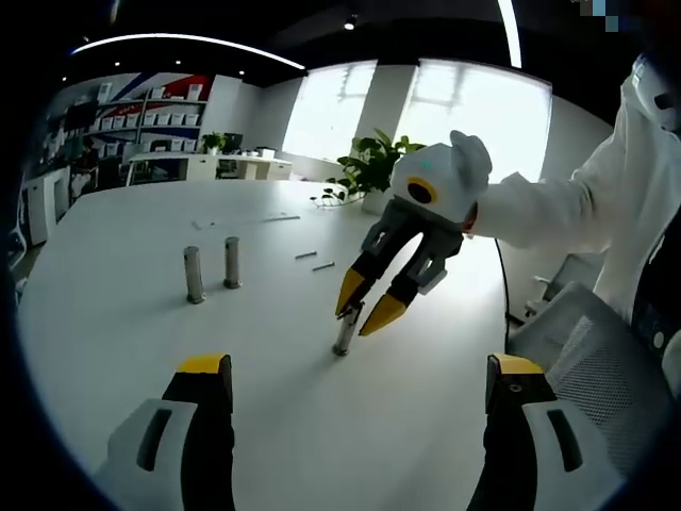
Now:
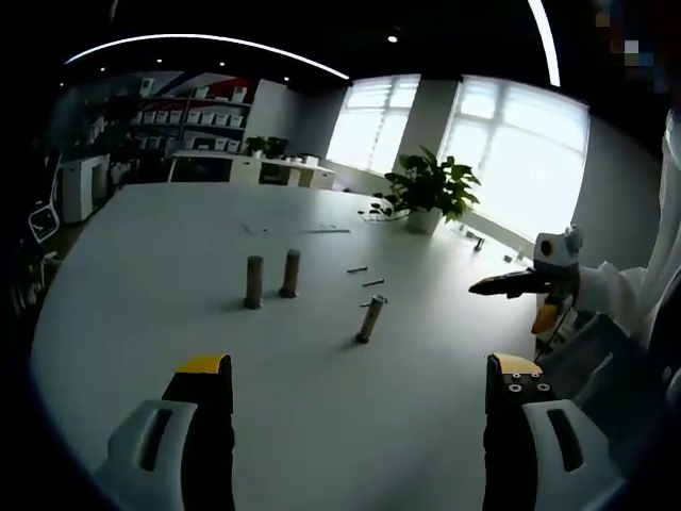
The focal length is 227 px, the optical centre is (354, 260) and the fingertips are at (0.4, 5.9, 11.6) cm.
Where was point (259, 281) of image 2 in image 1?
[198, 274]
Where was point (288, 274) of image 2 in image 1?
[229, 263]
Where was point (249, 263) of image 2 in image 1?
[185, 255]
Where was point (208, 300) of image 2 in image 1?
[154, 299]
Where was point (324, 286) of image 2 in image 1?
[271, 274]
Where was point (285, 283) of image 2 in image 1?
[228, 274]
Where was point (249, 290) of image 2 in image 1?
[189, 283]
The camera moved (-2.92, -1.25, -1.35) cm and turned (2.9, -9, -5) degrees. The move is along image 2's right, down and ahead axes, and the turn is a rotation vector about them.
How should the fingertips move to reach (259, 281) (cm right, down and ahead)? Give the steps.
Same point in image 1: (198, 274)
Lens distortion: too large to triangulate
Depth by eye ≈ 25.2 cm
Right of the camera ≈ -11.3 cm
Down from the camera ≈ 2.5 cm
From the fingertips = (right, down, depth) - fingertips = (-11.3, 2.5, 25.2) - (0.4, 5.9, 11.6) = (-11.7, -3.4, 13.6) cm
Between the fingers? no
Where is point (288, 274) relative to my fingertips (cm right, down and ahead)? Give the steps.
Same point in image 1: (229, 263)
Lens distortion: too large to triangulate
Depth by eye ≈ 29.3 cm
Right of the camera ≈ -8.7 cm
Down from the camera ≈ 1.8 cm
From the fingertips = (right, down, depth) - fingertips = (-8.7, 1.8, 29.3) - (0.4, 5.9, 11.6) = (-9.1, -4.1, 17.7) cm
Between the fingers? no
